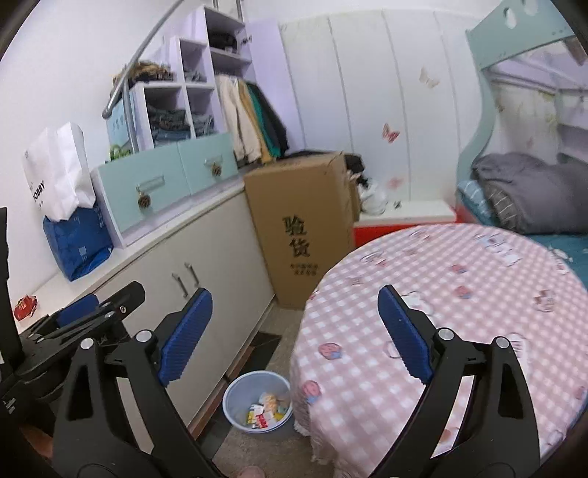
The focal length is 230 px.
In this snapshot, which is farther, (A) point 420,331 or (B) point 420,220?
(B) point 420,220

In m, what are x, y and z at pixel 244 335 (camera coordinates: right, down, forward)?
(-0.262, 0.556, 1.037)

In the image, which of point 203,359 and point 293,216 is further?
point 293,216

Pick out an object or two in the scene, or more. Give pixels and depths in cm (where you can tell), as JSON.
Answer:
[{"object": "pink checked cloth", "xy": [459, 294], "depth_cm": 27.9}, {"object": "small red wrapper", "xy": [26, 307]}, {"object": "bunk bed", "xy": [481, 101]}]

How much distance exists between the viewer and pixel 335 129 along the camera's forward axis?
1.469 meters

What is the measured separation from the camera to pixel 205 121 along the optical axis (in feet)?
3.429

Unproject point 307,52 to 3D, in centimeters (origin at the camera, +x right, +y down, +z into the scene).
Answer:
(8.1, -124.2, 126.6)

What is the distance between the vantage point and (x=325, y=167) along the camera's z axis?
897 mm

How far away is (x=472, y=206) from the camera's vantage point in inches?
43.94

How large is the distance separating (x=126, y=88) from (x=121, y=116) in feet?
0.545

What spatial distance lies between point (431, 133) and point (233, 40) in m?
1.551

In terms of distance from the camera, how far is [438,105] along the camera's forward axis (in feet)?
3.746

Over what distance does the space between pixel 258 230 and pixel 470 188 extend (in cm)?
138.5

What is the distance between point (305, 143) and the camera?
5.146 feet

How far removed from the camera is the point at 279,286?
4.205ft

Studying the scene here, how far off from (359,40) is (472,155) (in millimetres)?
1114

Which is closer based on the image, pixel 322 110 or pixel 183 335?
pixel 183 335

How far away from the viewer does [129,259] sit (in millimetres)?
532
